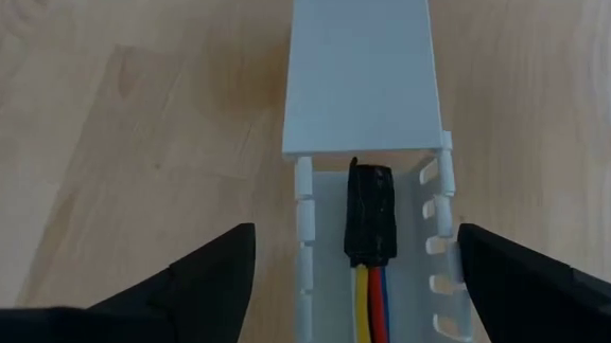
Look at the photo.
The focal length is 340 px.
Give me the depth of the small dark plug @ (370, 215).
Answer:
4in
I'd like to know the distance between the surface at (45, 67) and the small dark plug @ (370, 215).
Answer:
7in
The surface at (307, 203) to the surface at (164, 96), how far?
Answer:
4in
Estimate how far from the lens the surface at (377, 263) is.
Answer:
4in
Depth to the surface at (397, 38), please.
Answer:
5in
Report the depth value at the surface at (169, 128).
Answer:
6in
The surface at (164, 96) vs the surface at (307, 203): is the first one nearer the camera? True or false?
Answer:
False
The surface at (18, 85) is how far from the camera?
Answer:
7in
